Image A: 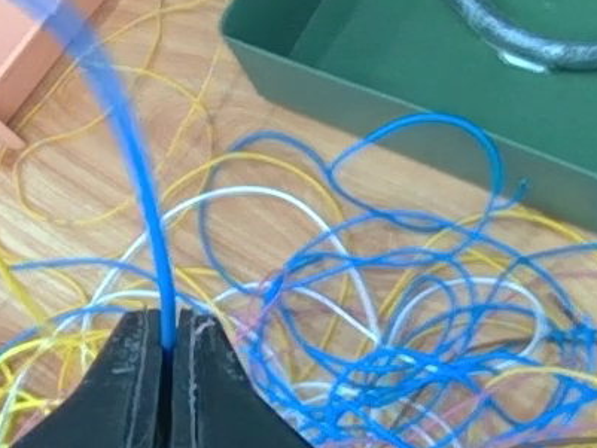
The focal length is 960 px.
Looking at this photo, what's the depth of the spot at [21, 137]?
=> 0.475 meters
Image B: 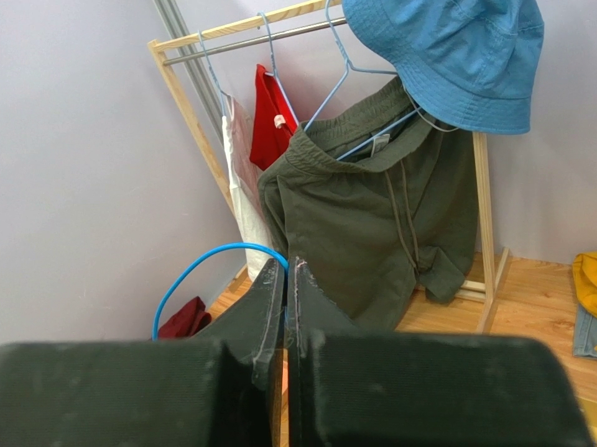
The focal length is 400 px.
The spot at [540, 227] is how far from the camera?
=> 0.776 meters
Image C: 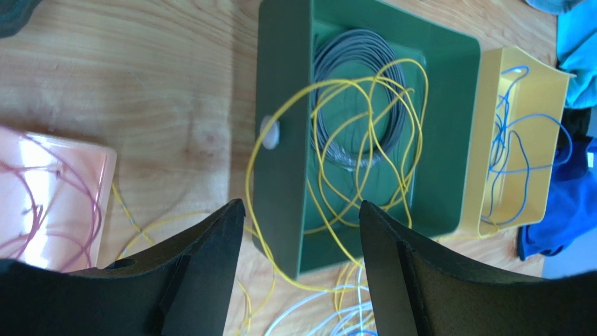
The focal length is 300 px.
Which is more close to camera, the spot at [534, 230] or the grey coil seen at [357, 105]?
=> the grey coil seen at [357, 105]
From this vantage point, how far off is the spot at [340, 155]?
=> 0.262 meters
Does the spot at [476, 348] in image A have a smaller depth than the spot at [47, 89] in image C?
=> no
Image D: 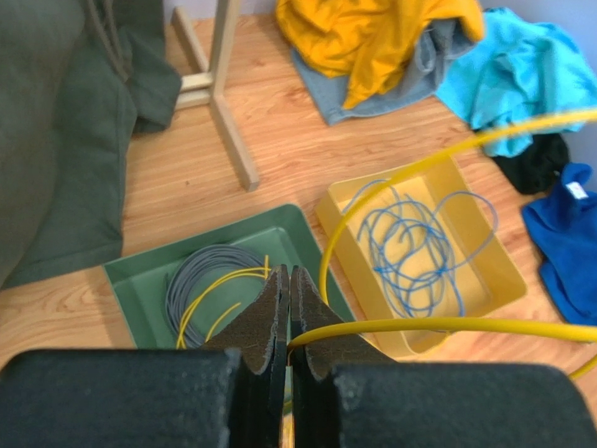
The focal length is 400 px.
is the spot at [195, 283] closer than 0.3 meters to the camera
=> no
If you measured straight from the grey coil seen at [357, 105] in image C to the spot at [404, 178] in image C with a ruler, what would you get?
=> 0.104 meters
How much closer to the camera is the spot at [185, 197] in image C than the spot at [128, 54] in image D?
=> 0.151 meters
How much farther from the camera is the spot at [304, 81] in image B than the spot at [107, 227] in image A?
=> 0.393 meters
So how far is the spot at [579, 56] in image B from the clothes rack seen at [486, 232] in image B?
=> 0.282 meters
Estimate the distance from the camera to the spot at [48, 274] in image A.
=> 0.444 meters
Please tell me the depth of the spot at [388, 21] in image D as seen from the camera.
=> 0.503 meters
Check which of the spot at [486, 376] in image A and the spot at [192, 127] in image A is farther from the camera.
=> the spot at [192, 127] in image A
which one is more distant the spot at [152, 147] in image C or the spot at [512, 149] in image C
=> the spot at [512, 149] in image C
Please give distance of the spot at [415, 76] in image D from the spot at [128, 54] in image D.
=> 0.333 meters
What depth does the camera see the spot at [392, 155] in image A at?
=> 0.427 meters
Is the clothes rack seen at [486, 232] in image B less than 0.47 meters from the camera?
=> no
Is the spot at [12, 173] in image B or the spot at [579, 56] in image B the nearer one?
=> the spot at [579, 56] in image B
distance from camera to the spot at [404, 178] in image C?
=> 0.328 meters
